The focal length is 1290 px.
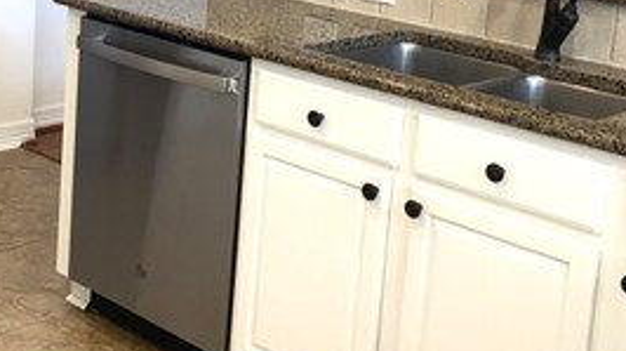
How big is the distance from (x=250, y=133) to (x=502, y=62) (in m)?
0.58

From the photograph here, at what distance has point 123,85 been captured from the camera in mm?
3180

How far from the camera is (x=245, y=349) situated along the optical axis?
3047 millimetres

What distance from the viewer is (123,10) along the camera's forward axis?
10.4 ft

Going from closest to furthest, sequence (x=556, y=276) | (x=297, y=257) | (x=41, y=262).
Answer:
(x=556, y=276) → (x=297, y=257) → (x=41, y=262)

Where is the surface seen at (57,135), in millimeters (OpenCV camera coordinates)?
(-1069, -168, 5354)

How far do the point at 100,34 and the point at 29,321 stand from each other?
2.75 feet

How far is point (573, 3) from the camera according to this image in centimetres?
280

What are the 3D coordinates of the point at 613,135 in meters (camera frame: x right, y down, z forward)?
(0.51, -0.07, 2.29)

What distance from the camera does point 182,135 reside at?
10.1 ft

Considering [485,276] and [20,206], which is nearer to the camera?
[485,276]

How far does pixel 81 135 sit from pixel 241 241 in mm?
624

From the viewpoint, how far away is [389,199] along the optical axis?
267 centimetres

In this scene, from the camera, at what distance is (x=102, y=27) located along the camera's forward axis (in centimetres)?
323

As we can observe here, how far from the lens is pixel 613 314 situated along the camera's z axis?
2.35 meters

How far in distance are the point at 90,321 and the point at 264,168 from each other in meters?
0.90

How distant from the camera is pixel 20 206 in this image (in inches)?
174

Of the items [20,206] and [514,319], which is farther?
[20,206]

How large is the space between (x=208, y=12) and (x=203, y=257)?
61 cm

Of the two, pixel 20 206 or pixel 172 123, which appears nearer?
pixel 172 123

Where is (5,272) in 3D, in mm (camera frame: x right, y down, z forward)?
(-923, 291, 3828)

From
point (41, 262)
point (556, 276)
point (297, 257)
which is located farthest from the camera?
point (41, 262)

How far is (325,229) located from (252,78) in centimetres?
38
